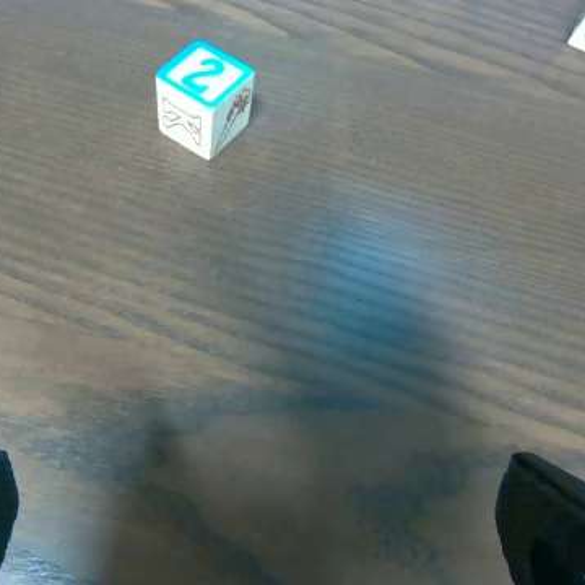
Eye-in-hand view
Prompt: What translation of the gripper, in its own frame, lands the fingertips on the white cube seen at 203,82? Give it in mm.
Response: Left 19 mm; up 56 mm; forward 151 mm

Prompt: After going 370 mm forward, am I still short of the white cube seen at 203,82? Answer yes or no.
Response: No

